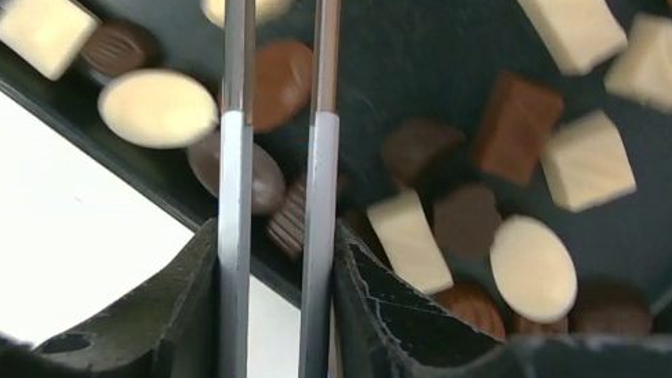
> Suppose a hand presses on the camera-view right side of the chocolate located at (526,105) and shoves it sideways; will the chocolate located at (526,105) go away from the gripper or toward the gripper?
Toward the gripper.
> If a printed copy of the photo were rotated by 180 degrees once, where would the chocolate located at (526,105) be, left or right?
Left.
